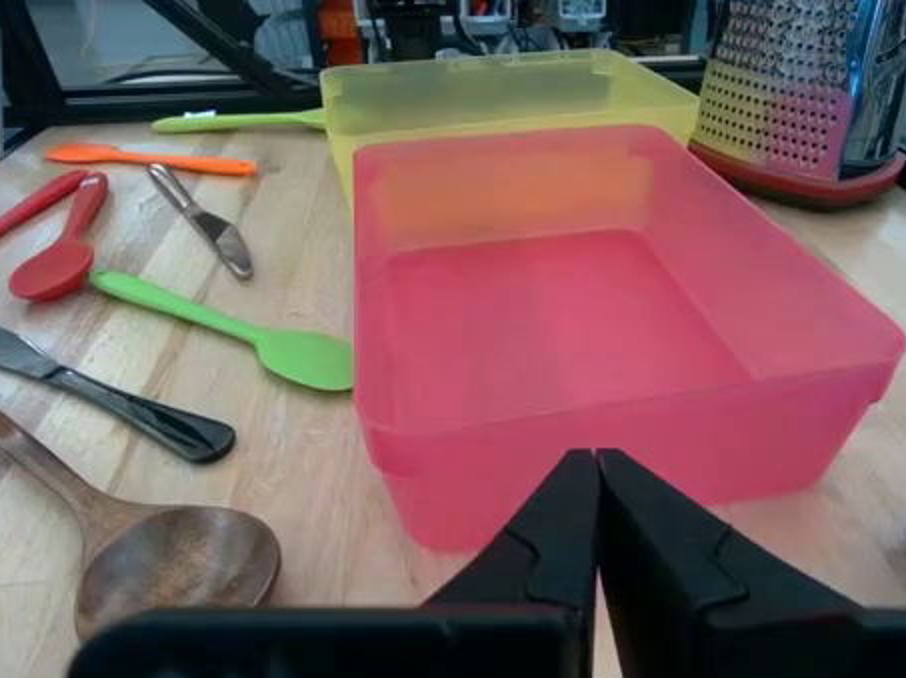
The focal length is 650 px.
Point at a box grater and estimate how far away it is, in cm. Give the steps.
Pixel: (809, 59)
Opposite edges: (709, 65), (898, 106)
Size in pixels = √((898 - 709)² + (106 - 65)²) = 193 px
Actual size ≈ 13.4 cm
Depth = focal length × actual size / size in pixels = 650 × 13.4 / 193 = 45.1 cm
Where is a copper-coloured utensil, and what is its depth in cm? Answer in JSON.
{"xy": [173, 557], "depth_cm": 21.7}
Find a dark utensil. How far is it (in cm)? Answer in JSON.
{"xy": [199, 439], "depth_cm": 27.5}
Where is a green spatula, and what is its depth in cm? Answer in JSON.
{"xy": [307, 357], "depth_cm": 32.7}
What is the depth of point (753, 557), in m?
0.067
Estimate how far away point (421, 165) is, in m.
0.392
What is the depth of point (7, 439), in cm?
27.0
